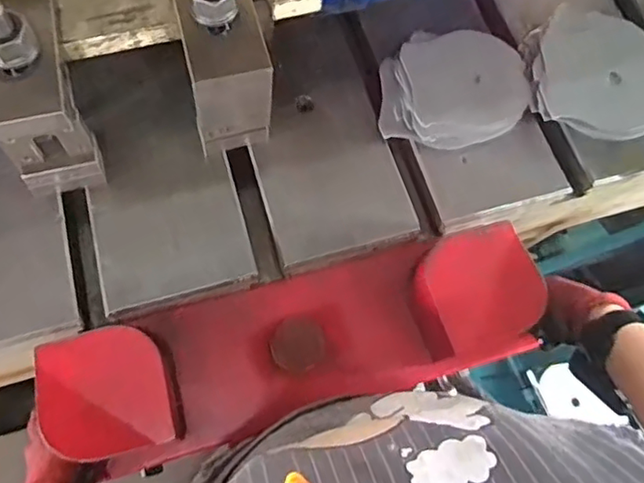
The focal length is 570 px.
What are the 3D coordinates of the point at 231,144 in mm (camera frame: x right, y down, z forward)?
(-113, -122, 696)

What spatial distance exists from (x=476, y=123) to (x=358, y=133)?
142 millimetres

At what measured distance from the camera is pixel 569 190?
0.737m

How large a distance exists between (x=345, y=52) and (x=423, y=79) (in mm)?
126

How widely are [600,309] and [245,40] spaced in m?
0.445

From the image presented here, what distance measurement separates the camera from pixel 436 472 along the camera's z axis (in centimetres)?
31.5

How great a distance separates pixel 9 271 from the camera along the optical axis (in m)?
0.641

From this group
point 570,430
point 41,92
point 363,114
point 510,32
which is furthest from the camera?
point 510,32

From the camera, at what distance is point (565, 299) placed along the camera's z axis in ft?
2.049

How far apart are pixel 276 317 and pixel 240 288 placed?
0.053 metres

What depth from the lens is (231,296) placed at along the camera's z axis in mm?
655

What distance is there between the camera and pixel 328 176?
0.694 metres

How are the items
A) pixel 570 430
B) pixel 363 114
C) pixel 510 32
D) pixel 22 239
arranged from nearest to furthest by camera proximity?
pixel 570 430, pixel 22 239, pixel 363 114, pixel 510 32

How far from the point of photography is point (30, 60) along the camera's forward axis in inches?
20.59

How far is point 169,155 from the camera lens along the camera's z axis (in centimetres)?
67.2

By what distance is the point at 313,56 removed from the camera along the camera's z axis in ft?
2.452

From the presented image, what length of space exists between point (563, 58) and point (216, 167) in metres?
0.440

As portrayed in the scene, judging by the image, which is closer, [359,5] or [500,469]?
[500,469]

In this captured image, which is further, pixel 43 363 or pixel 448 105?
pixel 448 105

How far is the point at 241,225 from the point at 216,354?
0.481ft

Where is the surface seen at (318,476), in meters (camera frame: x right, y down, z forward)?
(-0.003, 0.119, 0.315)

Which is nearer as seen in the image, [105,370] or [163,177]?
[105,370]

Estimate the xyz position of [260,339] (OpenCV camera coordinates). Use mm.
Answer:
(-71, 108, 659)
